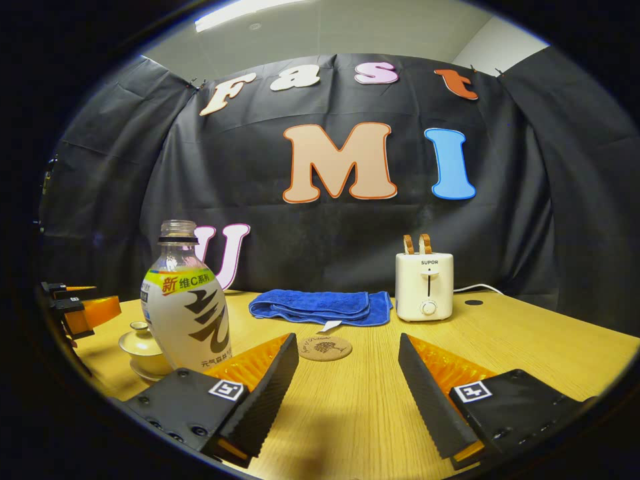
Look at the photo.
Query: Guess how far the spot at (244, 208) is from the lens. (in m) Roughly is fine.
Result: 0.75 m.
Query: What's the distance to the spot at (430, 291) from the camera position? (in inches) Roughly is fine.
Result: 15 in.
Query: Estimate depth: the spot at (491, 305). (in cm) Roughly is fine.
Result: 40 cm.
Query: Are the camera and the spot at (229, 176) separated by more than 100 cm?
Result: No.
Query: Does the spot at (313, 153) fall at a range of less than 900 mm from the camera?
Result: Yes.
